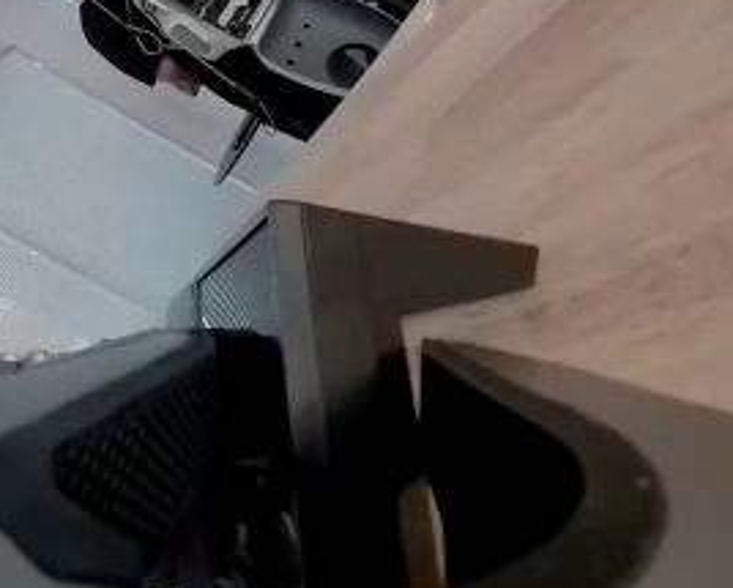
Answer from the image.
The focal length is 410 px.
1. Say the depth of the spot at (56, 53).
About 1.92 m from the camera.
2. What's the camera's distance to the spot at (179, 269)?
2.30 m, roughly.
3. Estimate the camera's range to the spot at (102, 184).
Approximately 2.07 m.
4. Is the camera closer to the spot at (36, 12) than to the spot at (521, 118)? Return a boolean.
false
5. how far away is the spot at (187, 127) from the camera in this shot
That's 2.37 m.
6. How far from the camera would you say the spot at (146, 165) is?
Close to 2.27 m.
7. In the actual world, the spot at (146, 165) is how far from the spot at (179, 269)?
Roughly 0.70 m.
